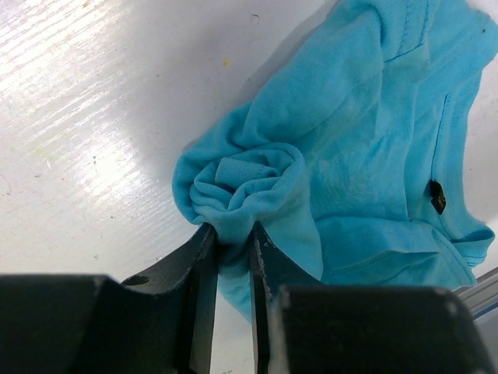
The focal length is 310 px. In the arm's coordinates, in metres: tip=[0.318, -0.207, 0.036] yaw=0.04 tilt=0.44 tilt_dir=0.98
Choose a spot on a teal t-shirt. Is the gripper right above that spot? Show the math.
Teal t-shirt: at (350, 155)
Spot straight below the gripper: (235, 225)
Gap right in the image ≈ 0.070 m
Gap up in the image ≈ 0.022 m
Image right, in the arm's axes = (cos(yaw), sin(yaw)) = (cos(0.04), sin(0.04)) = (0.999, 0.040)
Image up, in the arm's axes = (-sin(yaw), cos(yaw)) = (-0.040, 0.999)
Move = gap right · image right + gap up · image up = 0.070 · (0.999, 0.040) + 0.022 · (-0.040, 0.999) = (0.069, 0.025) m
Target = tip + move = (0.318, -0.207) + (0.069, 0.025) = (0.387, -0.182) m
Distance to move = √(0.069² + 0.025²) = 0.073 m
Lined up (within 0.02 m)? 0.073 ≥ 0.02, so no
